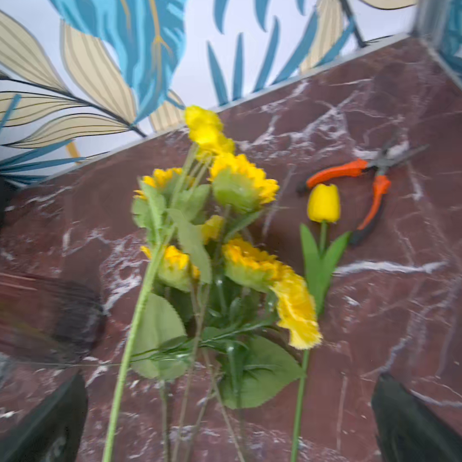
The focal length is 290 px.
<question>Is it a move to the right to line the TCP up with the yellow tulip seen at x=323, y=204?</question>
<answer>Yes</answer>
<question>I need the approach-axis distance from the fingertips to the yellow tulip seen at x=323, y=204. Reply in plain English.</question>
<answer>Approx. 258 millimeters.</answer>
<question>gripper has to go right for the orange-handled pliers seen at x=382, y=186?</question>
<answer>Yes</answer>
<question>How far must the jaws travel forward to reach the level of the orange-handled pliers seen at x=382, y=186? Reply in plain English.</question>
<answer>That'd be 266 millimeters.</answer>
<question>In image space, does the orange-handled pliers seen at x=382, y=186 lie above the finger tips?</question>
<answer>Yes.</answer>
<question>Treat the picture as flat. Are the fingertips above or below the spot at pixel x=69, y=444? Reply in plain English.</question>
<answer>The fingertips appear above the spot at pixel x=69, y=444 in the picture.</answer>
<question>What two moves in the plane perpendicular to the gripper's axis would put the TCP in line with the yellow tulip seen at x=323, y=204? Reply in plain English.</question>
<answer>The in-plane displacement from the gripper axis to the yellow tulip seen at x=323, y=204 amounts to 113 millimeters right and 45 millimeters down.</answer>
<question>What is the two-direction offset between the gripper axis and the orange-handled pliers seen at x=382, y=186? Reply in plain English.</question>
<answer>The gripper should go 183 millimeters right and 27 millimeters down.</answer>
